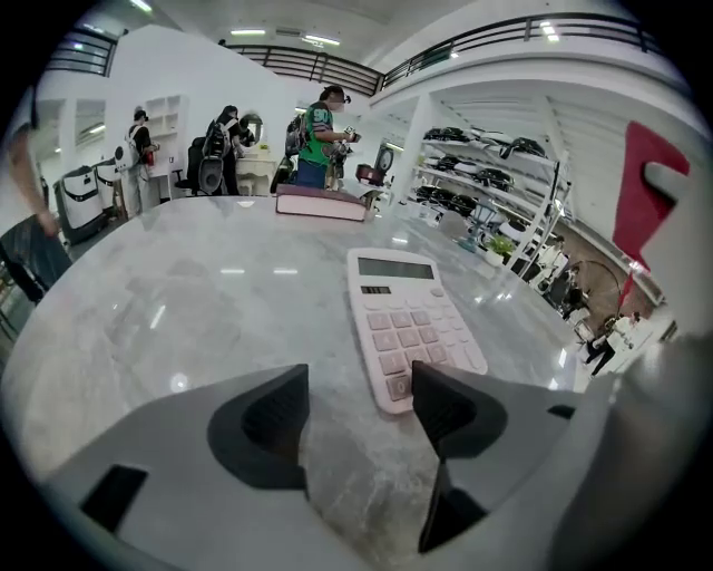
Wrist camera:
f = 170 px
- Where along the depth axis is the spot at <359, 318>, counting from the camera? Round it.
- About 13 cm from the camera.
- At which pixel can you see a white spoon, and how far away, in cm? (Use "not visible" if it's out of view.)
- not visible
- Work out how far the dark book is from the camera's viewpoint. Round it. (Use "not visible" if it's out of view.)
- 37 cm.
